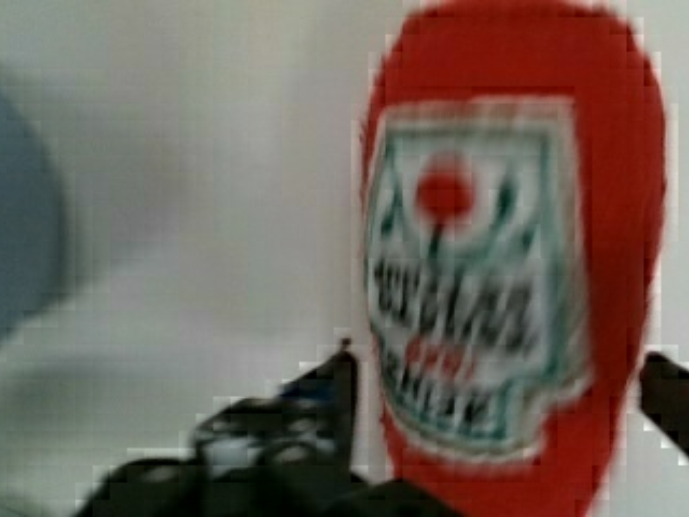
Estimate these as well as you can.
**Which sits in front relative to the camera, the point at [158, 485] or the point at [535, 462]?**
the point at [158, 485]

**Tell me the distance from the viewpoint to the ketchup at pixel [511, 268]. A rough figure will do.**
14 cm

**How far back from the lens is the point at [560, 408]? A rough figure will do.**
15 cm

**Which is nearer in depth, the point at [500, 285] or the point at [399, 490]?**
the point at [399, 490]

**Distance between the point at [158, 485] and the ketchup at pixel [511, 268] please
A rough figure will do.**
8 cm

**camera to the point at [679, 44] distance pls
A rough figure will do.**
18 cm

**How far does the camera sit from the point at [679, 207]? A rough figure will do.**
18 cm

